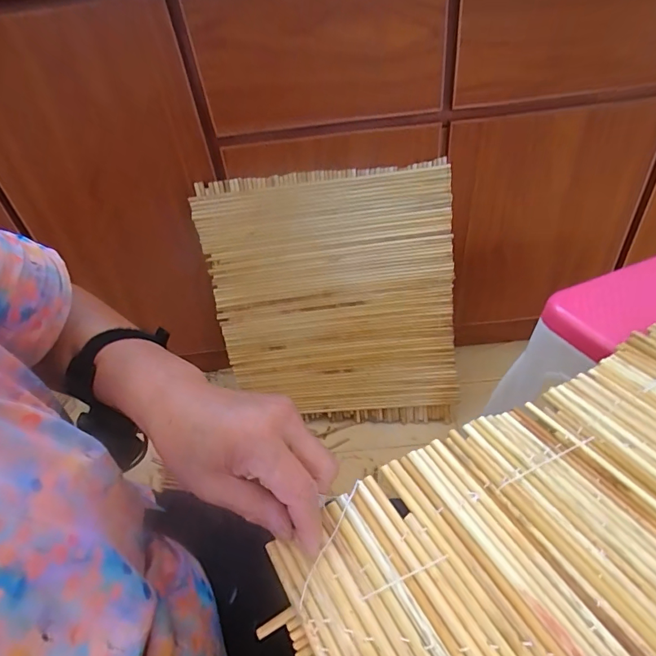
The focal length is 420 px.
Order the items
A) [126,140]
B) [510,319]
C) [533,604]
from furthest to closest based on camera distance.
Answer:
[510,319]
[126,140]
[533,604]

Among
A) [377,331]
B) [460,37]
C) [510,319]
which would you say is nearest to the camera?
[460,37]

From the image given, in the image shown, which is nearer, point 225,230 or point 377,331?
point 225,230

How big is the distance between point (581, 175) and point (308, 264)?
21.44 inches

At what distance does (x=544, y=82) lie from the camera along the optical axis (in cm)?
66.7

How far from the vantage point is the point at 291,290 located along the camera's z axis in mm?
789

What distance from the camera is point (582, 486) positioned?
26.9 centimetres

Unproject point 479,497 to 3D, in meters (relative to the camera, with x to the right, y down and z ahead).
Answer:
(0.098, 0.109, 0.268)

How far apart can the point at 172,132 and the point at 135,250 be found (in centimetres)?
25.0

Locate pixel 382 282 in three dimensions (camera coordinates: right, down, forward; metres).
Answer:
(0.103, -0.087, 0.785)

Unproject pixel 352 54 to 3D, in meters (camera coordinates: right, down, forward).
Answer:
(0.036, -0.397, 0.602)

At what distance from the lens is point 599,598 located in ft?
0.731

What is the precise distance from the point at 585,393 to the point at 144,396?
1.073 ft

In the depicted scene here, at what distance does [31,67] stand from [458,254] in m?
0.779

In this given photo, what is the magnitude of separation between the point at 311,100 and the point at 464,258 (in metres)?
0.429

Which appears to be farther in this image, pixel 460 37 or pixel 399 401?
pixel 399 401

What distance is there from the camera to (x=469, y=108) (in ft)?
2.202

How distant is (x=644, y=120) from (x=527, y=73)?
23.3 cm

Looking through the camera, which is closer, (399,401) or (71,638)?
(71,638)

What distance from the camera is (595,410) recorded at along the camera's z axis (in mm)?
311

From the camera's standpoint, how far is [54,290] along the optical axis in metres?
0.307

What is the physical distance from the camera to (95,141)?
2.274 feet

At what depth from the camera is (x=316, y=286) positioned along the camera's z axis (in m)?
0.787
